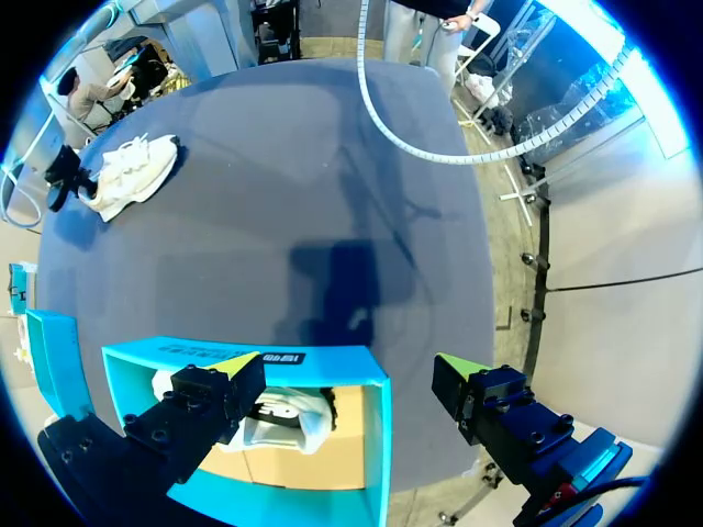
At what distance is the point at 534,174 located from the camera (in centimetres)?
127.4

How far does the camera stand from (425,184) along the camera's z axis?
368 millimetres

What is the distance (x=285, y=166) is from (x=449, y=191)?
11.41 inches

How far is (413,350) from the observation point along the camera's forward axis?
33.1 centimetres

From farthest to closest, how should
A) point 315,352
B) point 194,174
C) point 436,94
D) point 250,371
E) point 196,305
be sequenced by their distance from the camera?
point 436,94 > point 194,174 > point 196,305 > point 315,352 > point 250,371

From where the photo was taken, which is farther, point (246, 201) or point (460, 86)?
point (460, 86)

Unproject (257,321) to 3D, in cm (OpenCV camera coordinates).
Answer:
(-13.6, 7.7, 31.9)

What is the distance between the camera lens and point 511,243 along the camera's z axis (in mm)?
1219

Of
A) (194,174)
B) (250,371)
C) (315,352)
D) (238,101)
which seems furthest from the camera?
(238,101)

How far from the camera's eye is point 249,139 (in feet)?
1.171

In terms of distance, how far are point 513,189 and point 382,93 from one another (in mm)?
1423

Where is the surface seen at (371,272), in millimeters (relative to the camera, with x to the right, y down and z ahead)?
(33, 6, 341)

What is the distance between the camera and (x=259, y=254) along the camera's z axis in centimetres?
33.2

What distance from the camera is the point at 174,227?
12.83 inches

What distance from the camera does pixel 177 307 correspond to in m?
0.310

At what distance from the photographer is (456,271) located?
13.88 inches

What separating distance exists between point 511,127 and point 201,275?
7.148 ft

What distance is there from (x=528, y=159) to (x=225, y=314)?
2.010m

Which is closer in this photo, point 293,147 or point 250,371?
point 250,371

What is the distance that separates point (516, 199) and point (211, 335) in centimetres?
179.7

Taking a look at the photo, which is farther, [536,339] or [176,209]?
[536,339]

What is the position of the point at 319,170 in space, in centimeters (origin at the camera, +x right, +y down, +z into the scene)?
(-5.0, -16.2, 35.7)

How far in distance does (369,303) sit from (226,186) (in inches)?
12.16
